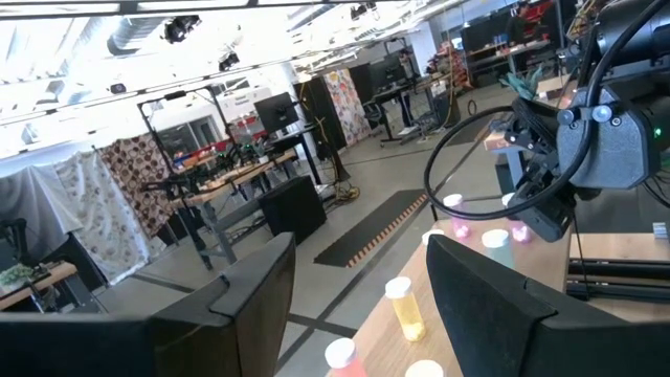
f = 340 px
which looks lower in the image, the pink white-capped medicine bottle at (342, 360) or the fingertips The pink white-capped medicine bottle at (342, 360).
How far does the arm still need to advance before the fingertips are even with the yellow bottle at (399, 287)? 19.1 cm.
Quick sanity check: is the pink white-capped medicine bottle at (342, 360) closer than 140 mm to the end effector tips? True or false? False.
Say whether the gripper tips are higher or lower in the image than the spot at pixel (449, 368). Higher.
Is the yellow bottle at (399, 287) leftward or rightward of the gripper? Right.
